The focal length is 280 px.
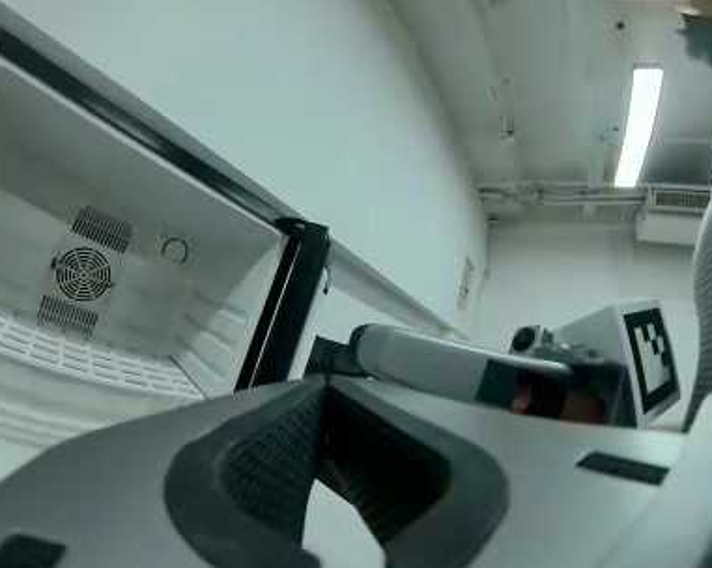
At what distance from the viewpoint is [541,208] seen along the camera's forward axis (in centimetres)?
325.8

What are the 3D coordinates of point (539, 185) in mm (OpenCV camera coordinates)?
(1996, -984, 2693)

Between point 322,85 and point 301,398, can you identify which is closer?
point 301,398

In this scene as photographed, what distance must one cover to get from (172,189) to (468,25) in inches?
89.87

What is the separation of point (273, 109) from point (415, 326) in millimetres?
1937

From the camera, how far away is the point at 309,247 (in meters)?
0.352

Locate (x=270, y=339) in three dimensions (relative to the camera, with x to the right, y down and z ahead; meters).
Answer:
(-0.104, 0.069, 0.336)

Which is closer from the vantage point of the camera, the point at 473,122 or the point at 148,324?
the point at 148,324

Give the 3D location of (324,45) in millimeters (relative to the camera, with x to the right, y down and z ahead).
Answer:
(-120, -1091, 1015)

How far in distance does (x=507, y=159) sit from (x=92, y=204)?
323.6 centimetres

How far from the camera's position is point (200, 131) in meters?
0.703

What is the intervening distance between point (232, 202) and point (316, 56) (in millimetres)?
1152

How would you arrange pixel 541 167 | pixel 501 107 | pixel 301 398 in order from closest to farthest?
pixel 301 398 → pixel 501 107 → pixel 541 167

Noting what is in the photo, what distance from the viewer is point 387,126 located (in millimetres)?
1497

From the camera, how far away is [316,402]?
10.3 centimetres

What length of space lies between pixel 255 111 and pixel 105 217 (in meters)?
0.725

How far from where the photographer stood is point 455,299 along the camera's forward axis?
9.173 ft

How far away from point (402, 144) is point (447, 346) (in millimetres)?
1775

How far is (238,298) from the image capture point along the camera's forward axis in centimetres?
35.9

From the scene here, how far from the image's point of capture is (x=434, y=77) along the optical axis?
6.337 ft

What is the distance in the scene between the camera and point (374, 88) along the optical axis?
53.16 inches

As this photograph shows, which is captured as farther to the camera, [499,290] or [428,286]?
[499,290]

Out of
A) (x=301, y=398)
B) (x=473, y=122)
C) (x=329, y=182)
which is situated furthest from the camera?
(x=473, y=122)
